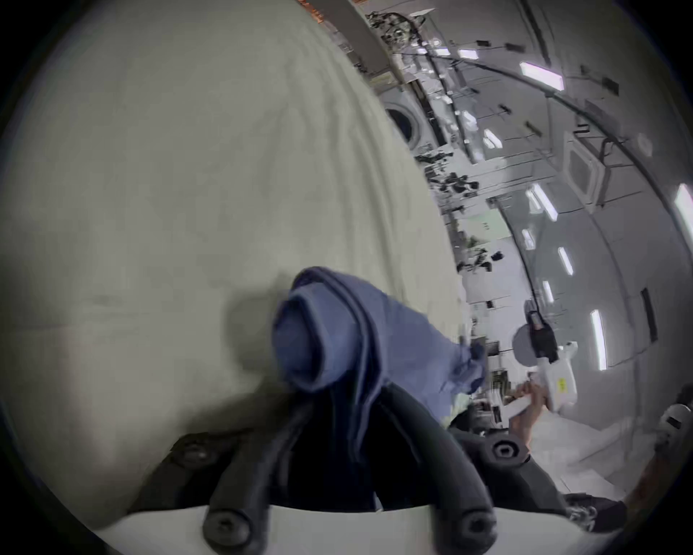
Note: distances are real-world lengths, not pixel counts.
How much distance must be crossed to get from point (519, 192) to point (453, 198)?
12.983 feet

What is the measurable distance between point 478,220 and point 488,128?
4216 mm

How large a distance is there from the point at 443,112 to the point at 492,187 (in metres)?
3.142

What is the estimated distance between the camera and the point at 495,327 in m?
3.986

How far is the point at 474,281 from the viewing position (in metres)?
4.369

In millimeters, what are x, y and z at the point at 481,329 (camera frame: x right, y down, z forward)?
(3300, 1265, 4241)

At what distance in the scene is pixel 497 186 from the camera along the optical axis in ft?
17.435

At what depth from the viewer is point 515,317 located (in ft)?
11.954

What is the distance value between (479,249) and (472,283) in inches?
35.63

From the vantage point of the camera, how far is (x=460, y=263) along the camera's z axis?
4.084 m

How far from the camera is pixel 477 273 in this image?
405.3 centimetres

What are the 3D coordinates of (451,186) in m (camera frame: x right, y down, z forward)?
(2.381, -2.089, 4.001)

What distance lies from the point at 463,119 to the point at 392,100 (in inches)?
284.19

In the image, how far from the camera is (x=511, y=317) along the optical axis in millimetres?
3710

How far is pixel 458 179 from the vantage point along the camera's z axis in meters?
4.149

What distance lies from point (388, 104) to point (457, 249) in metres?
4.464

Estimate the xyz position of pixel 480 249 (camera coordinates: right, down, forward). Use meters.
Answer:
(2.967, -0.642, 3.933)

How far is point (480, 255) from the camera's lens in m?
3.737
